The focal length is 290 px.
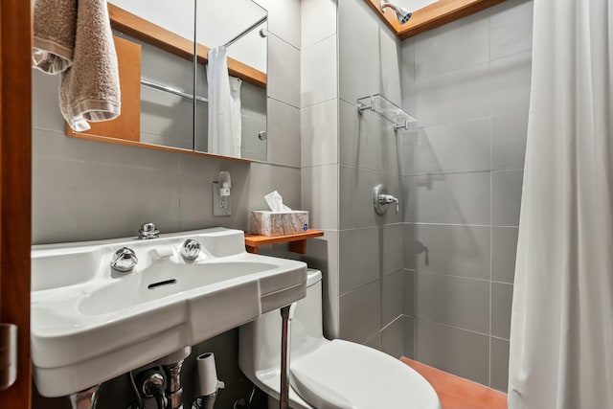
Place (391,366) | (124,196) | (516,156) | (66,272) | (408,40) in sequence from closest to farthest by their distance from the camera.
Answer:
(66,272) → (124,196) → (391,366) → (516,156) → (408,40)

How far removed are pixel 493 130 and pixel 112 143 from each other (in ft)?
5.60

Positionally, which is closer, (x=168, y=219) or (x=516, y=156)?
(x=168, y=219)

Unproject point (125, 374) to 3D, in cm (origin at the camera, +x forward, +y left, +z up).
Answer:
(85, 53, -50)

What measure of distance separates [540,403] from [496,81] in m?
1.45

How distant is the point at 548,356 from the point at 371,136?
45.4 inches

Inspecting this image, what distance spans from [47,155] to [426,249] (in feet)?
5.76

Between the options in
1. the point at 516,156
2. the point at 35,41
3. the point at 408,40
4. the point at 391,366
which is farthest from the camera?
the point at 408,40

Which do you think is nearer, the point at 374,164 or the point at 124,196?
the point at 124,196

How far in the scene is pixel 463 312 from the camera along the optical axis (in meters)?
1.60

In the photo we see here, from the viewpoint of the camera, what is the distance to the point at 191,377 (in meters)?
1.02

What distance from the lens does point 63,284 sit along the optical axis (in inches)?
26.5

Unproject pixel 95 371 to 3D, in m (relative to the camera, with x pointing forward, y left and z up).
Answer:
(0.43, 0.31, -0.25)

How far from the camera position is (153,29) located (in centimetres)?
93

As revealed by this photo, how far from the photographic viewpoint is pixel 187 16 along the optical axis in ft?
3.31

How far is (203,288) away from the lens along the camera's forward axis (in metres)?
0.58

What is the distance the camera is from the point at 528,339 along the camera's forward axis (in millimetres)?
1033

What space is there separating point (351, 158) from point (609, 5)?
39.5 inches

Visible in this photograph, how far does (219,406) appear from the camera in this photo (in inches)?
43.4

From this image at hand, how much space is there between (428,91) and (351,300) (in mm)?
1295

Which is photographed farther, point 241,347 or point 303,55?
point 303,55

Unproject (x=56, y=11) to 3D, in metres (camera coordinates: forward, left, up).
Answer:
(0.58, 0.50, 0.39)

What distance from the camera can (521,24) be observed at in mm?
1458
